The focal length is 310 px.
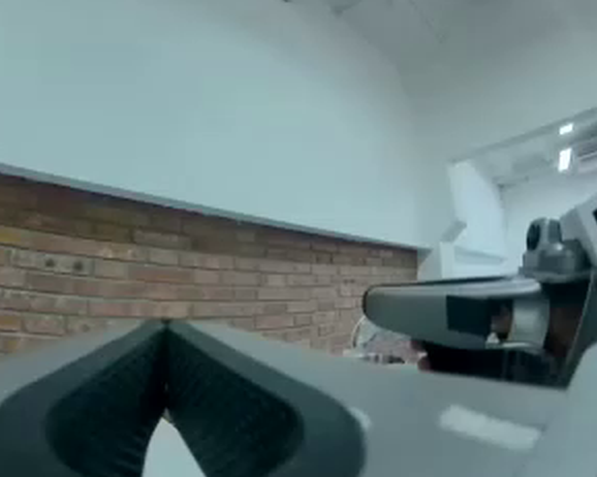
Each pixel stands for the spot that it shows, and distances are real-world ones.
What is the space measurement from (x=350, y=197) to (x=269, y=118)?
2.006 feet

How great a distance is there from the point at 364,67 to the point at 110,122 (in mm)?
1976

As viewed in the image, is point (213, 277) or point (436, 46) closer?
point (213, 277)

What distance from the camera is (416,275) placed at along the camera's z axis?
2.616 meters

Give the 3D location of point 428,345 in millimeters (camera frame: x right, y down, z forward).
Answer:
(82, 66, 204)

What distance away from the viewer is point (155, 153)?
2.684 feet

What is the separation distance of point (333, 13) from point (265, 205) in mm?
1734

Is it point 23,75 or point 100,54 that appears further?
point 100,54

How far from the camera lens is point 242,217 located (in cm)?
112.1

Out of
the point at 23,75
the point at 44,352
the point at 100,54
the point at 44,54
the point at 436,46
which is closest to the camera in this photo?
the point at 44,352

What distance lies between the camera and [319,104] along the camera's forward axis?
1.555m

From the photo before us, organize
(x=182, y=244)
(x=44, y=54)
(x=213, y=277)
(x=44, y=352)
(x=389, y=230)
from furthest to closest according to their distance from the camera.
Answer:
(x=389, y=230) > (x=213, y=277) > (x=182, y=244) > (x=44, y=54) > (x=44, y=352)

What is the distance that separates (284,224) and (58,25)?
1.057 m

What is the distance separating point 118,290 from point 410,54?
118.88 inches

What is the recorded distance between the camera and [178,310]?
99.3cm

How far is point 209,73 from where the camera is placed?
1010 mm

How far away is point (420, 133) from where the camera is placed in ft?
8.909

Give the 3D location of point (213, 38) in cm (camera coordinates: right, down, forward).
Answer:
(-28.2, -78.7, 104.8)

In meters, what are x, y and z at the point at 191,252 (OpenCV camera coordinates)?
(-0.359, 0.058, 1.045)

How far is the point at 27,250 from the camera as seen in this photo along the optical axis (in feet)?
2.048

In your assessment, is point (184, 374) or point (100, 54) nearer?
point (184, 374)

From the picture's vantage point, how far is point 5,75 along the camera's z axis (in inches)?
18.27

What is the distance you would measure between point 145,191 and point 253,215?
416 mm
